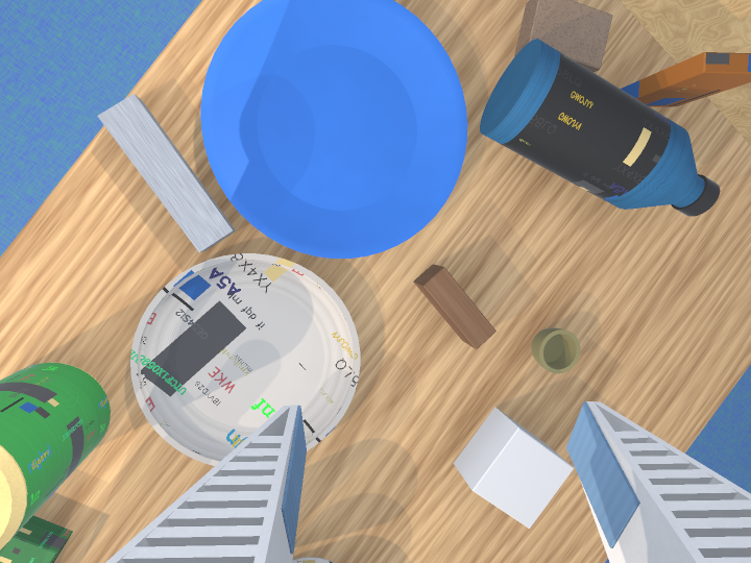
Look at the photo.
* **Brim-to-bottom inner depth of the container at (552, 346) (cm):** 1.5
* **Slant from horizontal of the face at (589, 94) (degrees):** 10
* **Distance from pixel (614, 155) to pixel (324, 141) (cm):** 20.2
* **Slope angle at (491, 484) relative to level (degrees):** 0
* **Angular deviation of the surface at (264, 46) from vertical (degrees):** 70
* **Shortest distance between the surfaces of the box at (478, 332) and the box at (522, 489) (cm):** 6.6
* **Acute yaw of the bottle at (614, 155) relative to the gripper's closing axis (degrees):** 24
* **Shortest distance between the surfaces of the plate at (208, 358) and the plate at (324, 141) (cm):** 0.8
